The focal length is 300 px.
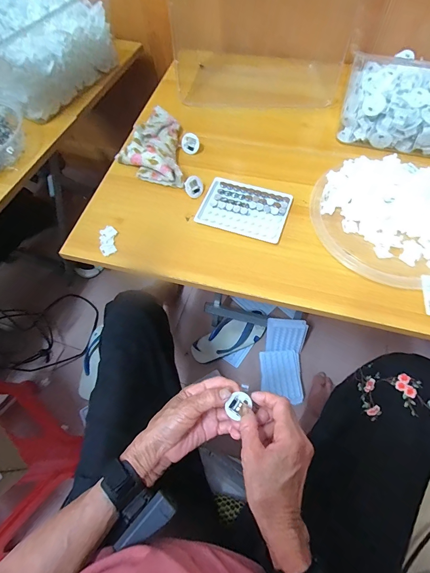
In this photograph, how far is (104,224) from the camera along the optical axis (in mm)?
447

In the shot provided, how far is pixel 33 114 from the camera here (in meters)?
0.532

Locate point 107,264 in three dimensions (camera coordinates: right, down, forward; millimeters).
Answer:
(-152, -31, 428)

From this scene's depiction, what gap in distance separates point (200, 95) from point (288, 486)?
70.3 cm

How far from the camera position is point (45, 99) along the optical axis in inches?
20.81

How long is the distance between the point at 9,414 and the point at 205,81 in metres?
0.882

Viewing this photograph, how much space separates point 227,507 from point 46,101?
28.33 inches

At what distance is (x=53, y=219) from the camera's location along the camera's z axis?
2.695ft

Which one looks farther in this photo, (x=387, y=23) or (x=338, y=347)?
(x=338, y=347)

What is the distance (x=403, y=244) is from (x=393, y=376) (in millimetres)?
180

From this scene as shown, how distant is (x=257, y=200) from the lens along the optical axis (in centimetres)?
46.4

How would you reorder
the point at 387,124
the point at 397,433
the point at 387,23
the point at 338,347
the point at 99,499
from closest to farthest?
the point at 99,499, the point at 397,433, the point at 387,124, the point at 387,23, the point at 338,347

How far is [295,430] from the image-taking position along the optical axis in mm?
325

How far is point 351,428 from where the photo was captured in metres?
0.396

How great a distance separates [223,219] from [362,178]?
0.216 meters

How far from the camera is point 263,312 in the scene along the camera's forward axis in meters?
0.903

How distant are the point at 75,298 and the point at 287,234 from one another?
71.7 centimetres

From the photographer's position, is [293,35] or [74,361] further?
[74,361]

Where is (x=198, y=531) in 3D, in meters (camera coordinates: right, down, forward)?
(-0.022, 0.335, 0.414)

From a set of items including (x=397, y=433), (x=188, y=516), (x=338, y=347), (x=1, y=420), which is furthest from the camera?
(x=338, y=347)

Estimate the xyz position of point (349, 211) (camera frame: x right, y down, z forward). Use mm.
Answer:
(198, -112, 448)

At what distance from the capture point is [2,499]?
556mm

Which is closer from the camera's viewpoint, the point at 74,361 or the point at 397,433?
the point at 397,433
